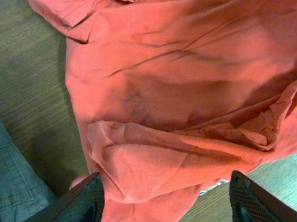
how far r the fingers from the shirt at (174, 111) 15.7 cm
